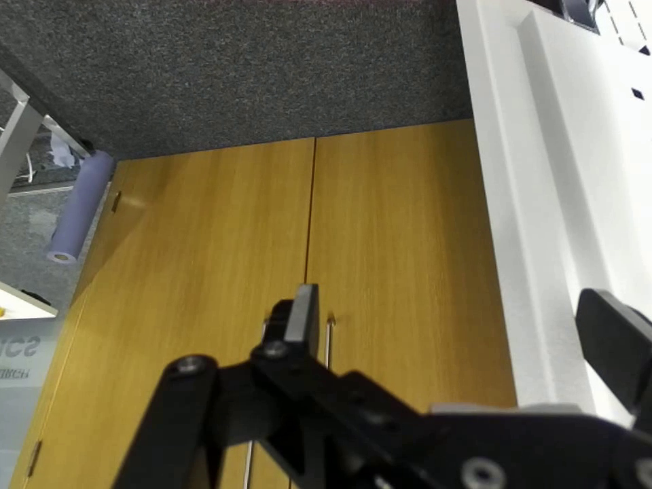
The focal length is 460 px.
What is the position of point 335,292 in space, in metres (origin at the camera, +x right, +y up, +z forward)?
(0.034, -0.158, 1.535)

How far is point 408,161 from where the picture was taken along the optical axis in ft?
5.657

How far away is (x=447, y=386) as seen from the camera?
1.300 metres

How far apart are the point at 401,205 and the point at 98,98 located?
1192mm

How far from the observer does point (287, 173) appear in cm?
183.5

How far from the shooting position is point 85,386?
1594 millimetres

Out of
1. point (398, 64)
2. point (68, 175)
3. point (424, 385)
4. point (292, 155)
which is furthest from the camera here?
point (68, 175)

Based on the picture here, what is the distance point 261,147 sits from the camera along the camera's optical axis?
1.938m

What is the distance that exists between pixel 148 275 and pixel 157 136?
587 millimetres

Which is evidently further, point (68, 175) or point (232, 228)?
point (68, 175)

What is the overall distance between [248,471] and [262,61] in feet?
4.202

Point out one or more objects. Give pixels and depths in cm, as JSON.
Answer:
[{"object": "carpet", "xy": [263, 68], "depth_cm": 161.1}]

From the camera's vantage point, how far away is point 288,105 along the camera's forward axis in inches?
69.16

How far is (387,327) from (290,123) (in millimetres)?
899

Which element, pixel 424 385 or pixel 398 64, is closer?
pixel 424 385

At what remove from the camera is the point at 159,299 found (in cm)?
169.1

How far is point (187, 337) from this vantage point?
1.590m

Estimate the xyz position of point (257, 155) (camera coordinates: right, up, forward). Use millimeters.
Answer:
(-280, 364, 1924)
